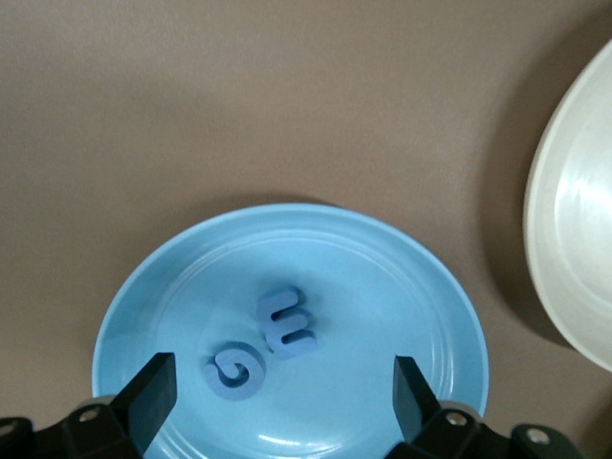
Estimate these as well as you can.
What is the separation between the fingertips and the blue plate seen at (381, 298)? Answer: 0.063 m
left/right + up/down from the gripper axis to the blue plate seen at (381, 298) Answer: right 0.048 m, up 0.025 m
